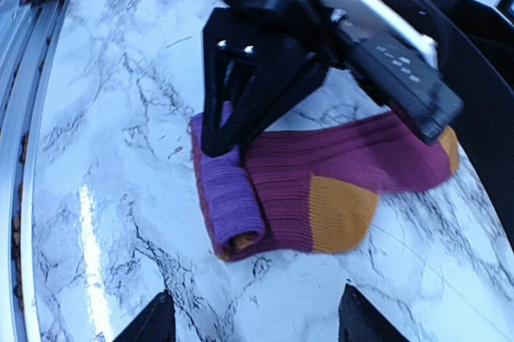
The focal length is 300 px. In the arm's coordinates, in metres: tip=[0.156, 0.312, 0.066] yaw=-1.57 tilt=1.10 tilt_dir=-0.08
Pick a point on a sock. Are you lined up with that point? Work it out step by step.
Sock: at (314, 183)
Where the gripper would land if lowered vertically: (239, 319)
Gap right in the image ≈ 0.045 m
Gap up in the image ≈ 0.079 m
Image right, in the arm's axes = (cos(yaw), sin(yaw)) = (cos(-1.57), sin(-1.57)) = (0.001, -1.000)
Image up, in the arm's axes = (-sin(yaw), cos(yaw)) = (1.000, 0.001)
Move = gap right · image right + gap up · image up = 0.045 · (0.001, -1.000) + 0.079 · (1.000, 0.001) = (0.079, -0.045) m
New position = tip + move = (0.156, 0.312) + (0.079, -0.045) = (0.235, 0.267) m
Distance to move = √(0.079² + (-0.045)²) = 0.091 m
Lined up (within 0.02 m)? 0.091 ≥ 0.02, so no
